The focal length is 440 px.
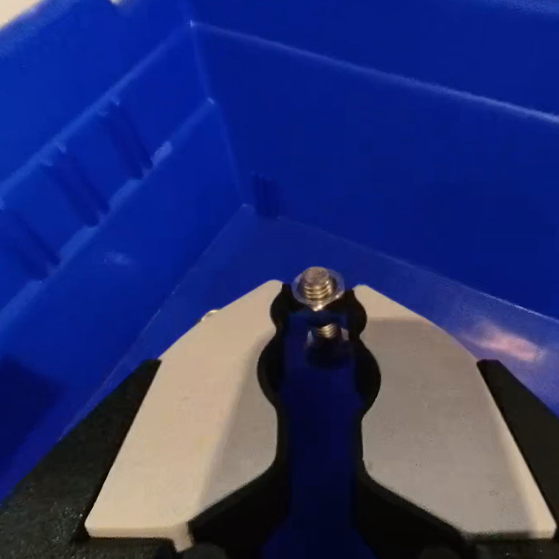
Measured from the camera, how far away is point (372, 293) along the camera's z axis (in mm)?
116

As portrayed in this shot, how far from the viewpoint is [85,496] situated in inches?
2.62

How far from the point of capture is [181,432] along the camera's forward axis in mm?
77

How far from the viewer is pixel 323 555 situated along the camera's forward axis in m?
0.13

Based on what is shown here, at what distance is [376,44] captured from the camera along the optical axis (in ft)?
0.43

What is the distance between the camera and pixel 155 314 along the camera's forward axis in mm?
190

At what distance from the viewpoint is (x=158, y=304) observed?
190 mm

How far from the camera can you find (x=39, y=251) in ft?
0.46

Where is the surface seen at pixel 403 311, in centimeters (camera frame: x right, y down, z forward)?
(3.1, 0.9, 10.7)

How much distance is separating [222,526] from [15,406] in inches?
4.37

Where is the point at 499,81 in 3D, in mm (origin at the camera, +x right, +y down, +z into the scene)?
(60, -52, 120)

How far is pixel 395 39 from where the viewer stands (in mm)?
128

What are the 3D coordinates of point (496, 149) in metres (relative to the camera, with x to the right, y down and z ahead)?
(0.066, -0.038, 0.132)
